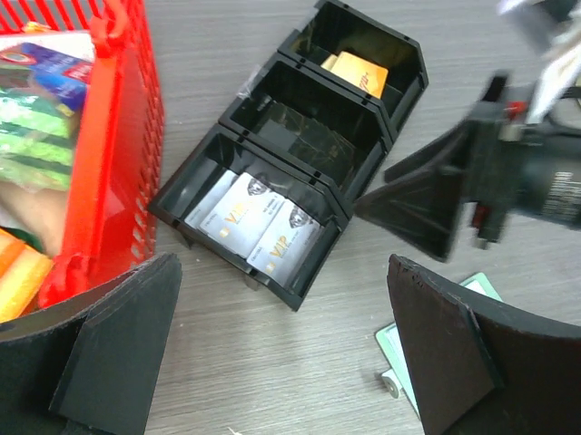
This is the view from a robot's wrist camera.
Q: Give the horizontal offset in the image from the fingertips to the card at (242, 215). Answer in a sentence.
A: I need to move sideways to line up with the card at (242, 215), and the move is 50 millimeters to the left.
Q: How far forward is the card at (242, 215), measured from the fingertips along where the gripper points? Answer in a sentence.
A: Along the gripper's pointing direction, the card at (242, 215) lies ahead of the fingertips by 183 millimeters.
